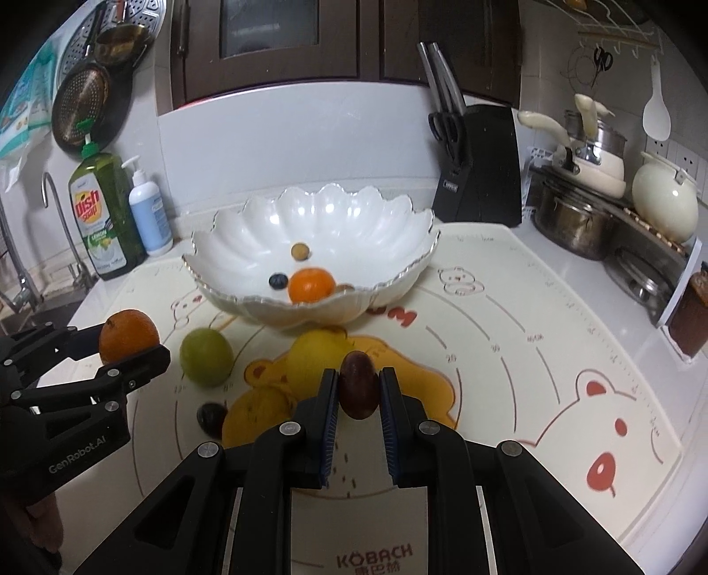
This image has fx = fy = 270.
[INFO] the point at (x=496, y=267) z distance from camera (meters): 0.346
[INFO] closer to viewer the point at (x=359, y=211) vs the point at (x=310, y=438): point at (x=310, y=438)
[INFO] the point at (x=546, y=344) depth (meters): 0.235
